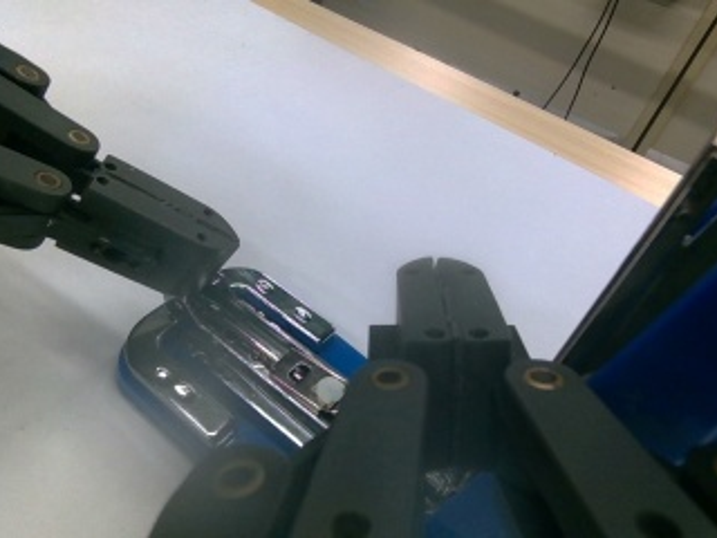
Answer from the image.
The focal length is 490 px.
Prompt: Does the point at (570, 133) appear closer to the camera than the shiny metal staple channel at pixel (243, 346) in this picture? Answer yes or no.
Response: No

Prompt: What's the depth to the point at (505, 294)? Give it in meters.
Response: Roughly 0.208 meters

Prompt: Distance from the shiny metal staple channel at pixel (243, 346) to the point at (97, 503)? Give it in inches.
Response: Roughly 2.2 inches

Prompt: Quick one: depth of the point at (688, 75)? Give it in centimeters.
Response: Roughly 112.2 centimeters

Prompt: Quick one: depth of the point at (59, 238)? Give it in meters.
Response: Roughly 0.124 meters

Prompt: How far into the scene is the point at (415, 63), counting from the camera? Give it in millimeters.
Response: Roughly 402 millimeters

